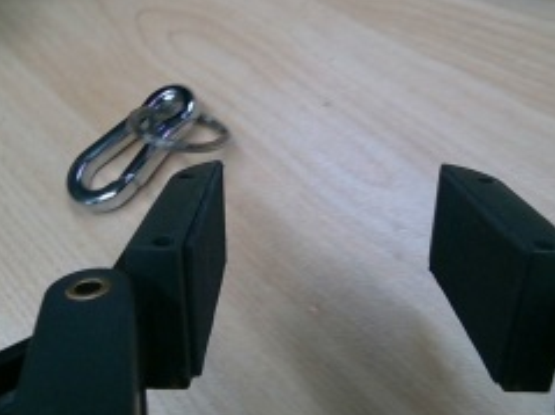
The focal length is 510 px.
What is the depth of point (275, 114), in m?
0.16
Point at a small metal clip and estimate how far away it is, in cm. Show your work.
Pixel: (159, 124)
Edge pixels: (67, 189), (199, 112)
Span in the image = √((199 − 67)² + (189 − 112)²) = 153 px
Real span ≈ 4.6 cm
Depth = focal length × real span ÷ span in the image = 510 × 4.6 ÷ 153 = 15.3 cm
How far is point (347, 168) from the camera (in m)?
0.14
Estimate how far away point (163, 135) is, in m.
0.16
